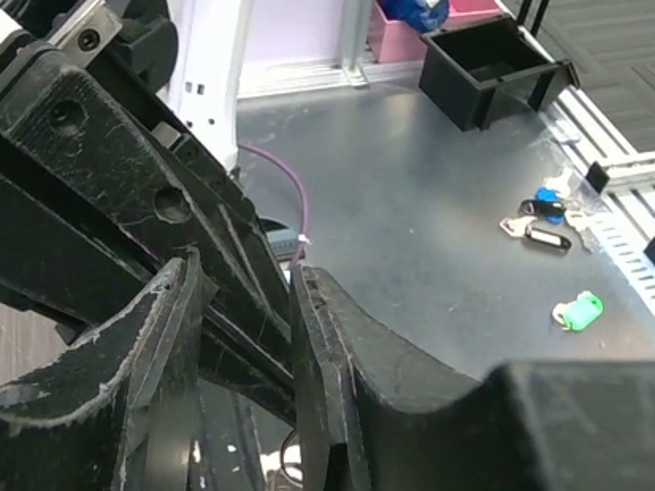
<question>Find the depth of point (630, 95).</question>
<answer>It's 228.9 cm away.</answer>
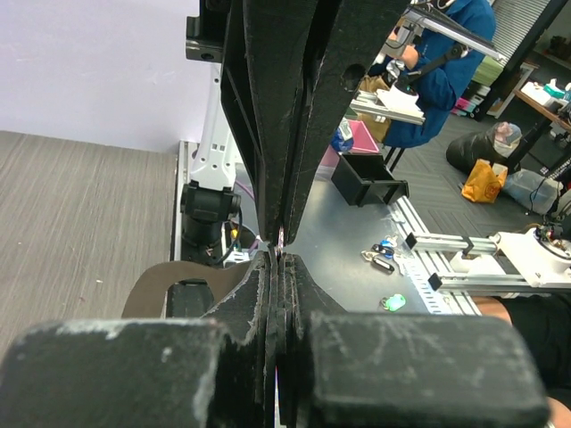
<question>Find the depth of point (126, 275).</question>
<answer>It's 53.0 cm away.</answer>
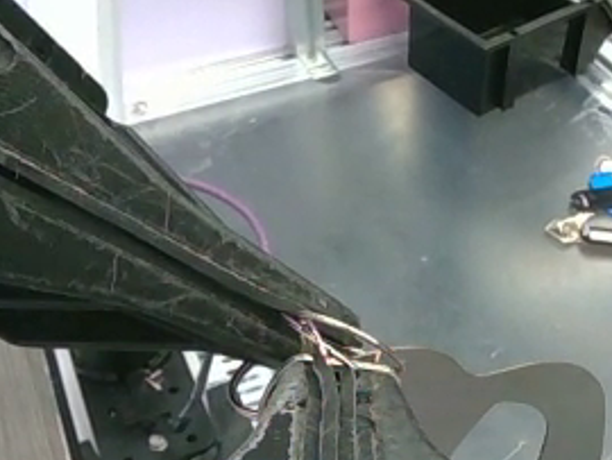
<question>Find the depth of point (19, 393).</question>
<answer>It's 58.8 cm away.</answer>
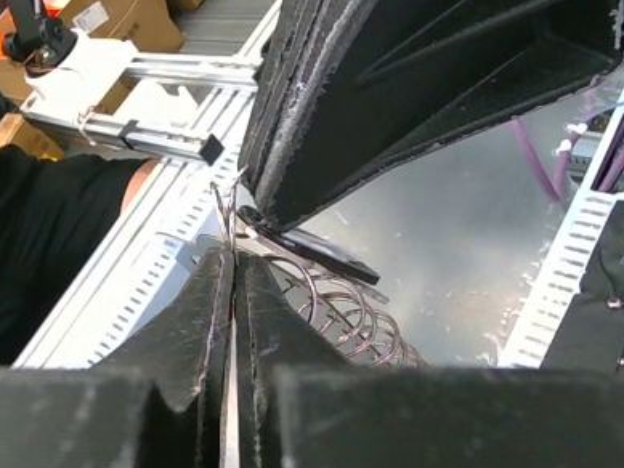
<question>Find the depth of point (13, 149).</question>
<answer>It's 93.8 cm away.</answer>
